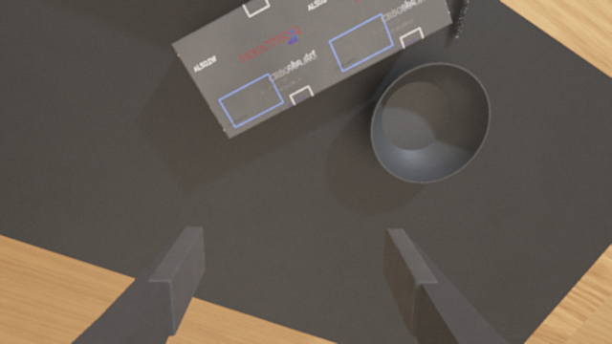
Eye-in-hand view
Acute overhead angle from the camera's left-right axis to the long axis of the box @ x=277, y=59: 26°
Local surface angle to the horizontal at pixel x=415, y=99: 0°
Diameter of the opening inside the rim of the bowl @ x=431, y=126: 4 inches
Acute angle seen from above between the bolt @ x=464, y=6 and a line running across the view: 82°
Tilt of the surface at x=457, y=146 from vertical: 32°
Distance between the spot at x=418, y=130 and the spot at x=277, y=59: 5 inches
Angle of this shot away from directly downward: 23°
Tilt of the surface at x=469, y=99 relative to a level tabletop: 58°
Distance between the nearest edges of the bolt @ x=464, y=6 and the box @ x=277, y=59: 1 inch
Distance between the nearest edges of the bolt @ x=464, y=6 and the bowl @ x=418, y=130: 1 inch
